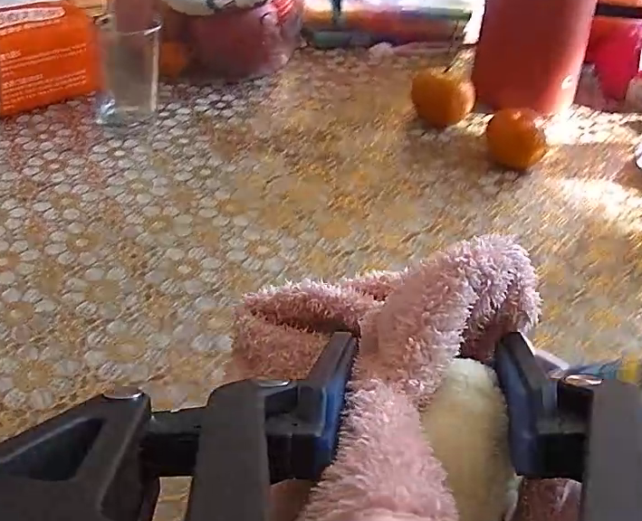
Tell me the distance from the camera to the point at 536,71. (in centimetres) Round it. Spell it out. fifty-six centimetres
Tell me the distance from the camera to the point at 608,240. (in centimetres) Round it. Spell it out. forty-four centimetres
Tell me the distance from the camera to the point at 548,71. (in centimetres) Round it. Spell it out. fifty-six centimetres
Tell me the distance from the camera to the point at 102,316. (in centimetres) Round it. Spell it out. thirty-four centimetres
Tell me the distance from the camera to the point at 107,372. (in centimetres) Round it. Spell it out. thirty-one centimetres
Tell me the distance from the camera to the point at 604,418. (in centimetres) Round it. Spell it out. eight centimetres
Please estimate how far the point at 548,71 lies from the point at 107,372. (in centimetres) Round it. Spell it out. forty-five centimetres
